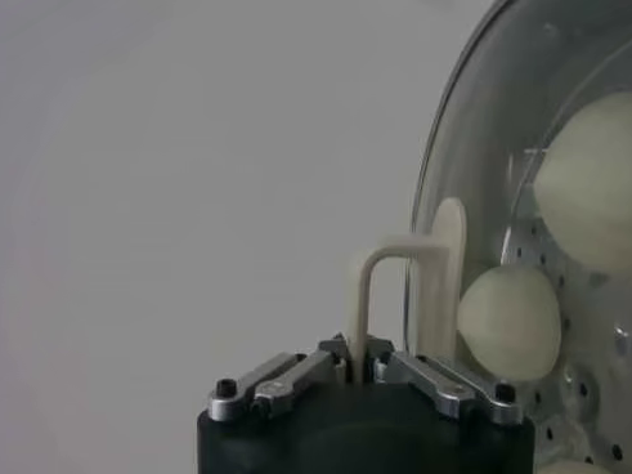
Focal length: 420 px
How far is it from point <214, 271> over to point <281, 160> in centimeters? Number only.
15.9

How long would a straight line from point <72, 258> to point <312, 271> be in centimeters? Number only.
28.6

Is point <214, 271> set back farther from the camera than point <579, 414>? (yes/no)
yes

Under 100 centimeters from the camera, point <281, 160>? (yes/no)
yes

